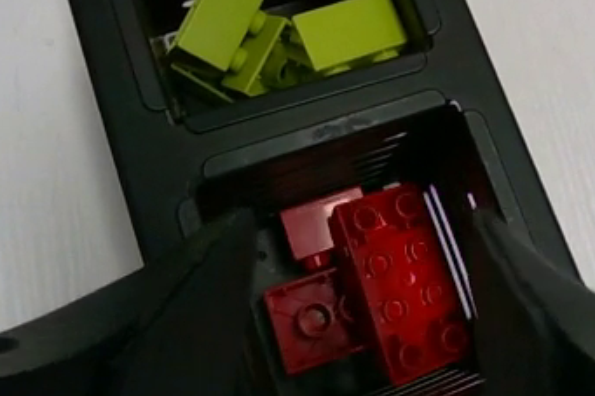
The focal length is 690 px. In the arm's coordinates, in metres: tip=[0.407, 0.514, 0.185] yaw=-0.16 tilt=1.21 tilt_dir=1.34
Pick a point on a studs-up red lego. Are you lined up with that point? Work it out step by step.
Studs-up red lego: at (395, 271)
Spot straight below the gripper: (320, 285)
Error right in the picture ≈ 0.024 m
Error up in the picture ≈ 0.003 m
Picture right, in the arm's axes = (cos(yaw), sin(yaw)) = (cos(-0.16), sin(-0.16)) = (0.987, -0.159)
Picture up, in the arm's axes = (-sin(yaw), cos(yaw)) = (0.159, 0.987)
Move = error right * picture right + error up * picture up = 0.024 * (0.987, -0.159) + 0.003 * (0.159, 0.987) = (0.024, -0.001) m
New position = tip + move = (0.407, 0.514) + (0.024, -0.001) = (0.431, 0.513) m
Distance to move = sqrt(0.024^2 + (-0.001)^2) = 0.024 m
Lined up (within 0.02 m)? 0.024 >= 0.02, so no
